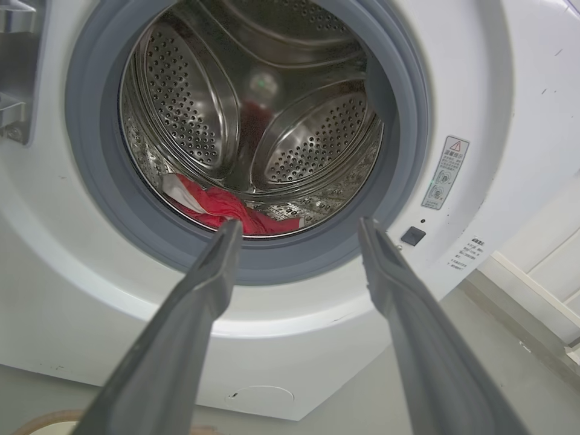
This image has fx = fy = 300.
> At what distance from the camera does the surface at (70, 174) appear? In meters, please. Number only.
0.29
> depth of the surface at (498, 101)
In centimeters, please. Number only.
26
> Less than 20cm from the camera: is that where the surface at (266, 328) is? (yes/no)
no
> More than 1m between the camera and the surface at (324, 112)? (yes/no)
no
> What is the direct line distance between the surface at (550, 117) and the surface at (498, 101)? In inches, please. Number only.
2
